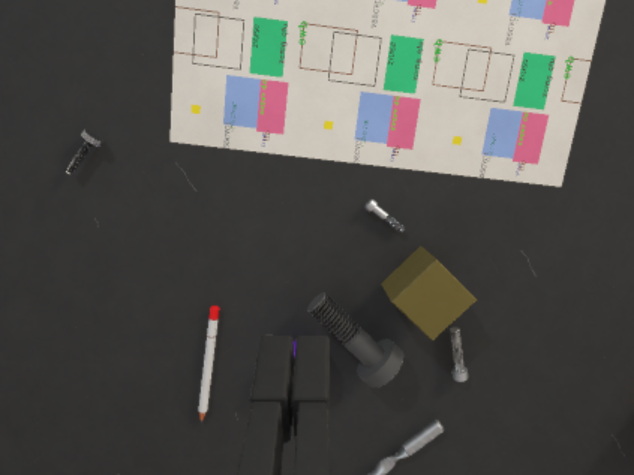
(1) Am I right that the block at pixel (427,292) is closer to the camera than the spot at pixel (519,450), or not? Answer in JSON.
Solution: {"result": true}
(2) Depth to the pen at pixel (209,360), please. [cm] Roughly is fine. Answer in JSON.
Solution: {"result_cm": 35}
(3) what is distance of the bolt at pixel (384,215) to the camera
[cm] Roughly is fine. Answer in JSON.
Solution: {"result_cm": 33}
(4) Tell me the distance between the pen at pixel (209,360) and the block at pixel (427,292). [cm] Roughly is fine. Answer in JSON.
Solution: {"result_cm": 18}
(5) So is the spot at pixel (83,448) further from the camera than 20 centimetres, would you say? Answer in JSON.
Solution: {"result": true}
